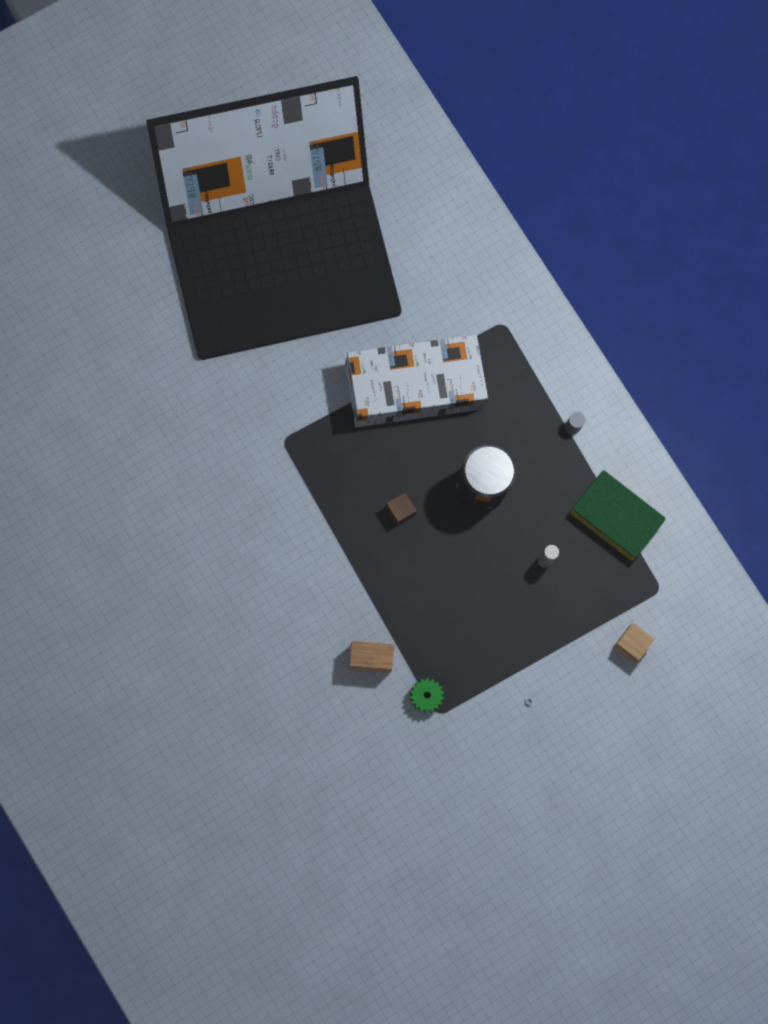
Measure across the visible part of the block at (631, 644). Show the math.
Real size ≈ 4.5 cm
Edge pixels: (623, 655), (643, 630)
Size in pixels = √((643 − 623)² + (655 − 630)²) = 32 px
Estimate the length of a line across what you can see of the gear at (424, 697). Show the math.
Real size ≈ 4.8 cm
Edge pixels: (414, 708), (438, 683)
Size in pixels = √((438 − 414)² + (708 − 683)²) = 35 px
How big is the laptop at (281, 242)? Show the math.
Real size ≈ 34.2 cm
Edge pixels: (251, 98), (301, 337)
Size in pixels = √((301 − 251)² + (337 − 98)²) = 244 px
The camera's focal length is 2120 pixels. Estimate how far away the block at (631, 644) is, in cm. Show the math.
Distance = focal length × real size / size in pixels = 2120 × 4.5 / 32 = 298.1 cm
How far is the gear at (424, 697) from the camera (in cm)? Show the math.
Distance = focal length × real size / size in pixels = 2120 × 4.8 / 35 = 290.7 cm
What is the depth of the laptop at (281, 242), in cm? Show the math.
Distance = focal length × real size / size in pixels = 2120 × 34.2 / 244 = 297.1 cm
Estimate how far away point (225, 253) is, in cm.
304.4
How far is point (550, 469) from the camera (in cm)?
302.6
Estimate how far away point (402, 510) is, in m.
2.967
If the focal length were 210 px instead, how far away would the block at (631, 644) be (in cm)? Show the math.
Distance = focal length × real size / size in pixels = 210 × 4.5 / 32 = 29.5 cm
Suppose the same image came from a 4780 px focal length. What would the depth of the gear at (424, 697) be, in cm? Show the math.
Distance = focal length × real size / size in pixels = 4780 × 4.8 / 35 = 655.5 cm
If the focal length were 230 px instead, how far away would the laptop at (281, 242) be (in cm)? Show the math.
Distance = focal length × real size / size in pixels = 230 × 34.2 / 244 = 32.2 cm
